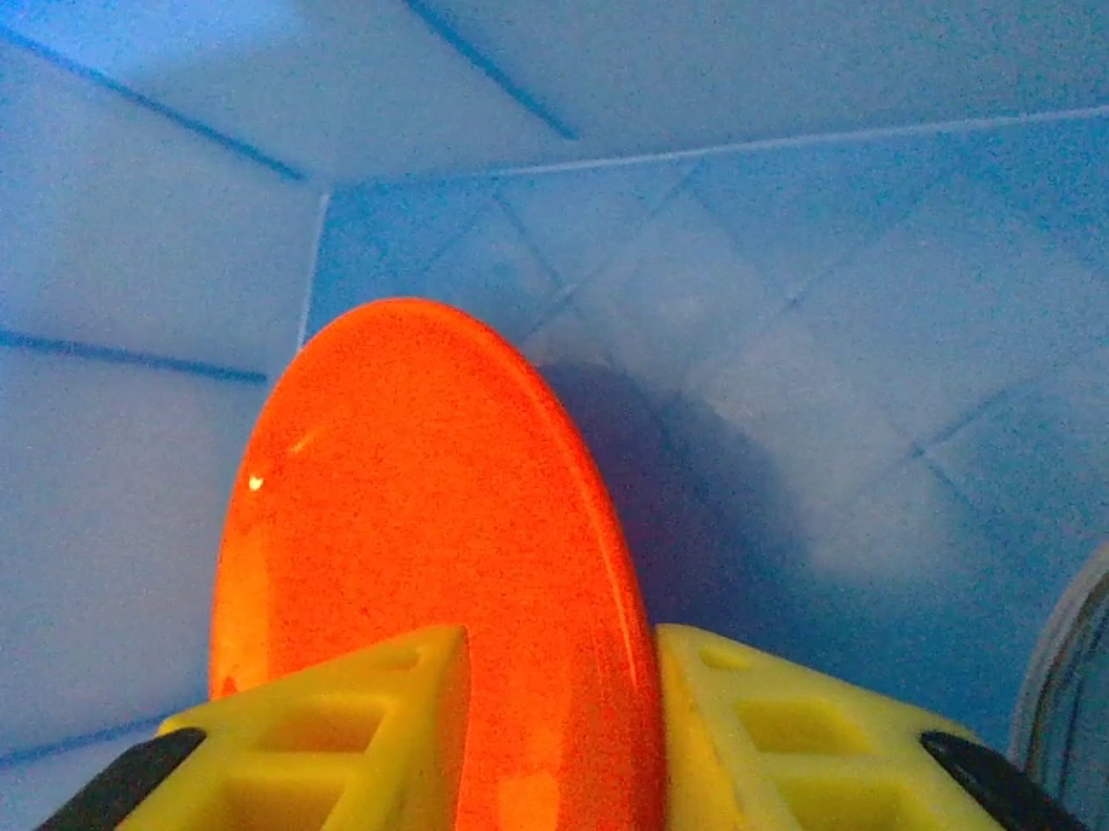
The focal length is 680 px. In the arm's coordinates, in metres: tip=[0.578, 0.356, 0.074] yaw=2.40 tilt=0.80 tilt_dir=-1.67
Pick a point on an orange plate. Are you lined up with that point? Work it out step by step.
Orange plate: pixel (418, 489)
Where the gripper would land, going straight down: (682, 618)
Error right in the image ≈ -0.050 m
Error up in the image ≈ 0.025 m
Image right, in the arm's axes = (cos(yaw), sin(yaw)) = (cos(2.40), sin(2.40)) = (-0.737, 0.675)
Image up, in the arm's axes = (-sin(yaw), cos(yaw)) = (-0.675, -0.737)
Move = error right × image right + error up × image up = -0.050 × (-0.737, 0.675) + 0.025 × (-0.675, -0.737) = (0.020, -0.052) m
Target = tip + move = (0.578, 0.356) + (0.020, -0.052) = (0.598, 0.304) m
Distance to move = √(0.020² + (-0.052)²) = 0.056 m
Lined up (within 0.02 m)? 0.056 ≥ 0.02, so no
